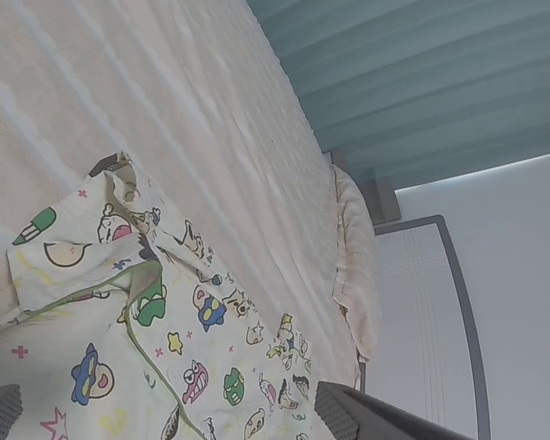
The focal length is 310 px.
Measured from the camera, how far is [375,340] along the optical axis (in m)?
1.170

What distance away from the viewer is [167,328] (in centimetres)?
26.1

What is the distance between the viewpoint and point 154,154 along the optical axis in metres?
0.310

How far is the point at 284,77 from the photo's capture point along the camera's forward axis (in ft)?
3.651

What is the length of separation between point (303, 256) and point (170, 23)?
20.98 inches

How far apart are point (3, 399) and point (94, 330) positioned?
5.14 inches

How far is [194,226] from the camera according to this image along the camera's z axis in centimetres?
34.5

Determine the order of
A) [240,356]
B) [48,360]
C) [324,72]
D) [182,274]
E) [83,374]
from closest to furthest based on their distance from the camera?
1. [48,360]
2. [83,374]
3. [182,274]
4. [240,356]
5. [324,72]

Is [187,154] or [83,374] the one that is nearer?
[83,374]

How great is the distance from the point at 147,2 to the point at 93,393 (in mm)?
488

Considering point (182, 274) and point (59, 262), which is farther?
point (182, 274)

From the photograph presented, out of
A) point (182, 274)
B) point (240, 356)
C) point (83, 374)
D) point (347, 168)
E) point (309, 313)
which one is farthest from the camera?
point (347, 168)

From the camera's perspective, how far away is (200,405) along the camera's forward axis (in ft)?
0.903

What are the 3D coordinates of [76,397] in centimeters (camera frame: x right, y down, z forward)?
(-12.1, 11.8, 15.5)

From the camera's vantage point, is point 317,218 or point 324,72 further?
point 324,72

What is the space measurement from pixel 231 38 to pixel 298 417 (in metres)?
0.793

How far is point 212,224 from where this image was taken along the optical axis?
1.265 feet

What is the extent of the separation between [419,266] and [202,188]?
50.33 inches

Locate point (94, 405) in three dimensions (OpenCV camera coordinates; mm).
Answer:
(-119, 134, 172)

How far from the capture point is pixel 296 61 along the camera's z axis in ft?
4.739

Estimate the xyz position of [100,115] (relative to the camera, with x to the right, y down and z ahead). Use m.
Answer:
(-0.155, -0.101, 0.250)

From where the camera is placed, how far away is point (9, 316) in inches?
5.31

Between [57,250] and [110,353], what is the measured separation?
8.8 cm
